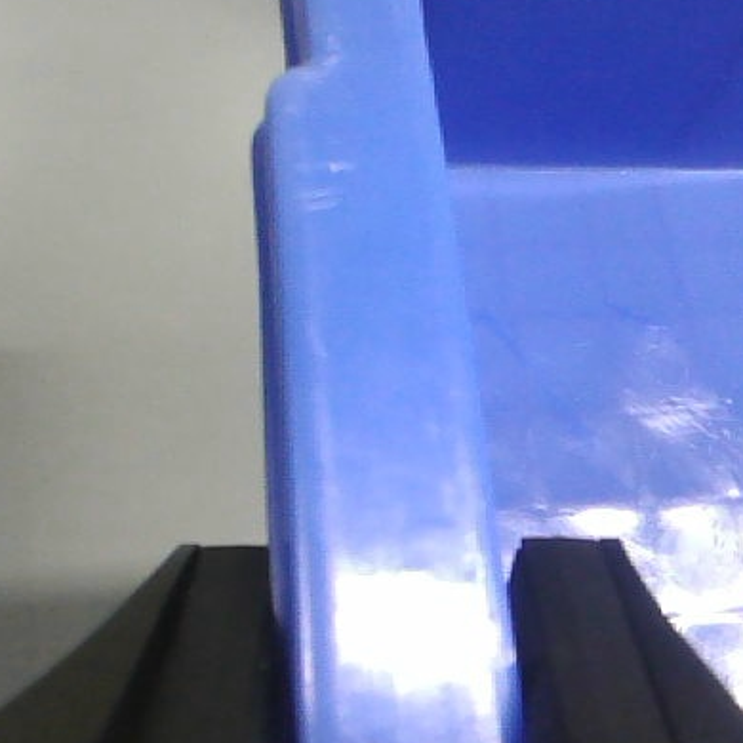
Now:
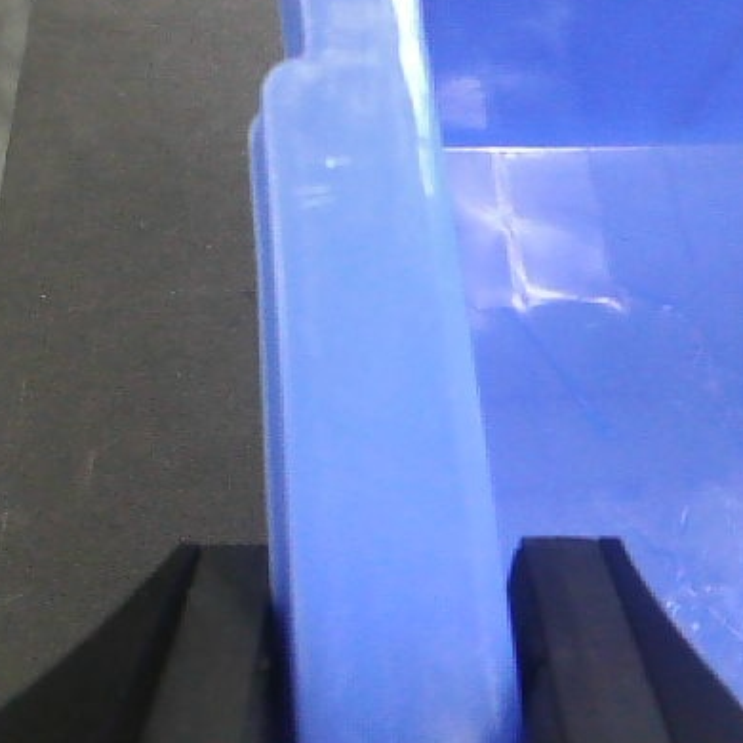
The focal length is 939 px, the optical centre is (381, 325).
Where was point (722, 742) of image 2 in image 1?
on the gripper
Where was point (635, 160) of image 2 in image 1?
[626, 185]
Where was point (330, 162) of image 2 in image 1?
moved
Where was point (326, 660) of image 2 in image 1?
moved
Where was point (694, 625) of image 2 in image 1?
hidden
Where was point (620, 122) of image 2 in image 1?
[610, 148]
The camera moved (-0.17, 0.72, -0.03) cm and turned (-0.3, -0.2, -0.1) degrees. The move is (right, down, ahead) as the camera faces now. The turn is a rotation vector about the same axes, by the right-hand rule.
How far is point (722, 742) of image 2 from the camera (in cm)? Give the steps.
Same point in image 1: it moves with the camera, so can't triangulate
Estimated depth ≈ 7.2 cm
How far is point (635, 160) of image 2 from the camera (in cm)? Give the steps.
Same point in image 1: (626, 185)
Lens distortion: small
With the camera's turn undone = (626, 185) rotated by (0.3, 0.2, 0.1) degrees = (630, 180)
Shift in y = 180 - 160 = 20 px
Pixels from centre = 180 - 325 = -145 px
Depth = (focal length × move down - pixels from centre × move ahead) / shift = (939 × 0.72 - (-145) × (-0.03)) / 20 = (676.08 - 4.35) / 20 = 671.73 / 20 = 33.6 cm
